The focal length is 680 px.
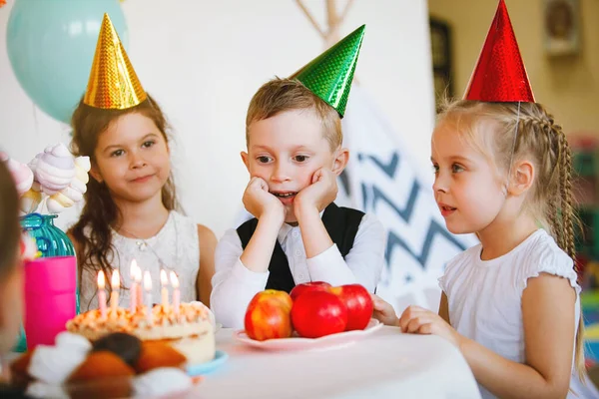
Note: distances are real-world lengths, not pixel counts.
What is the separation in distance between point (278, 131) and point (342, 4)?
1638 millimetres

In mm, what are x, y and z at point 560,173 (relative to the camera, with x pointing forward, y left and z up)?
(1353, -520, 53)

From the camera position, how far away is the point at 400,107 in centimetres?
308

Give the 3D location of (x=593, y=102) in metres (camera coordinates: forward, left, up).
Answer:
(6.40, -2.77, 0.92)

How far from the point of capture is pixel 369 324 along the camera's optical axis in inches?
40.4

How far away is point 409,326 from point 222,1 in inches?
78.4

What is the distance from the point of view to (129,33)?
2.51 m

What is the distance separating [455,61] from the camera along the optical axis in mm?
6590

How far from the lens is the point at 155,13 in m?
2.56

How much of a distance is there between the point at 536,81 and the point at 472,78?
5.43 m

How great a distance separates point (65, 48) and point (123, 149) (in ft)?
1.34

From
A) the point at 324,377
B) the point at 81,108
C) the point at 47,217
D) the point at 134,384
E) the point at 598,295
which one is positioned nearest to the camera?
the point at 134,384

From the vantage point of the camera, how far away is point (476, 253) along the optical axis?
140 cm

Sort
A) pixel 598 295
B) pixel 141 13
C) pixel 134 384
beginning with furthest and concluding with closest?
pixel 598 295 > pixel 141 13 > pixel 134 384

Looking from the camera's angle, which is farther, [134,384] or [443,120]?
[443,120]

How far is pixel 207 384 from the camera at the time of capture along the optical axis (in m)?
0.77

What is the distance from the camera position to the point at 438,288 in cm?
263

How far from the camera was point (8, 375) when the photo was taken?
68 cm

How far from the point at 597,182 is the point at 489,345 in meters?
5.28

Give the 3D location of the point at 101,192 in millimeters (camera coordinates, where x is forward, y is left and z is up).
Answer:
(2107, 615, 23)

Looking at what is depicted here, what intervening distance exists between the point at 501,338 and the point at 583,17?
6066mm
